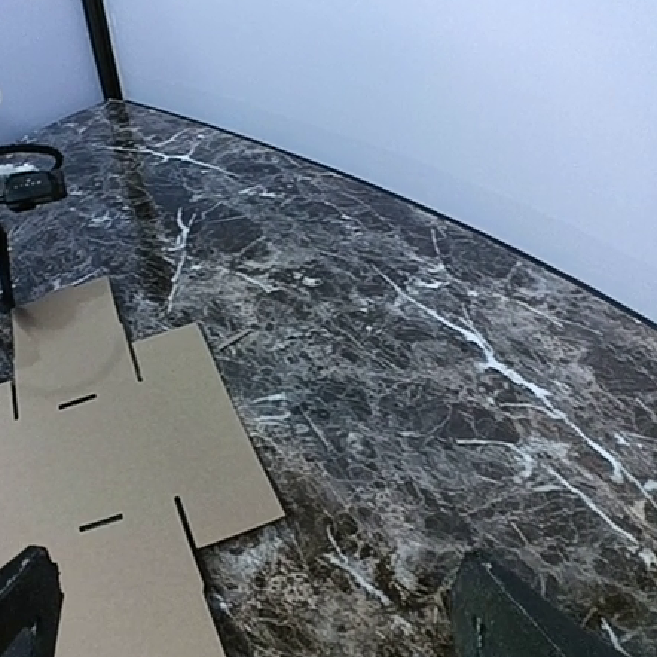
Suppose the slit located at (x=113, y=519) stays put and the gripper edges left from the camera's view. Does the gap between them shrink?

yes

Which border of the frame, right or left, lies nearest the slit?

left

